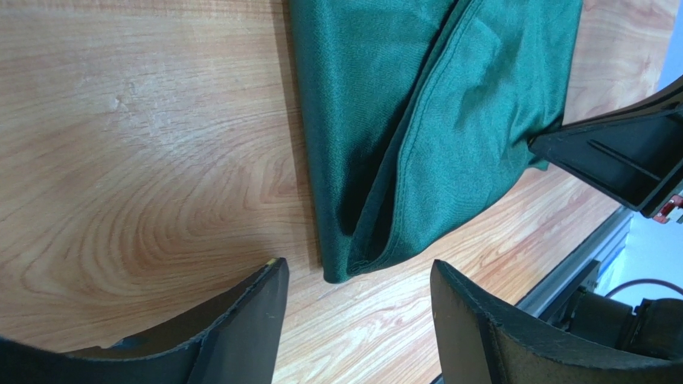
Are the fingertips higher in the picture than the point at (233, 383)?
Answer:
Yes.
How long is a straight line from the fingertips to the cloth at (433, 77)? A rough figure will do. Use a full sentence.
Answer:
The Euclidean distance from the gripper fingertips to the cloth at (433, 77) is 9cm.
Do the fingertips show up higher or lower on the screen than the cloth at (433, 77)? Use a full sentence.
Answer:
In the camera image, the fingertips appear lower than the cloth at (433, 77).
